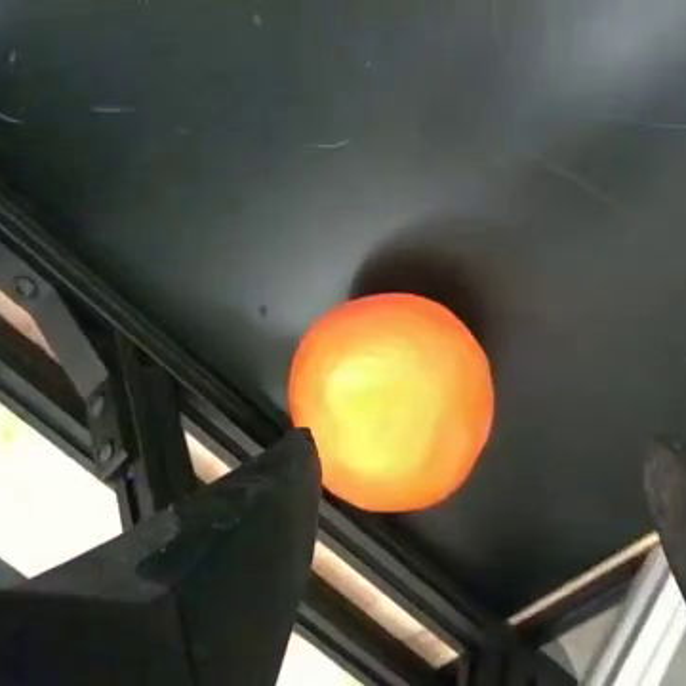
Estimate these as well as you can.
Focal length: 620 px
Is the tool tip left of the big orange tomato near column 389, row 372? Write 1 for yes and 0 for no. 0
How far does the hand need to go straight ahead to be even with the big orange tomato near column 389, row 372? About 8.1 centimeters along the axis.
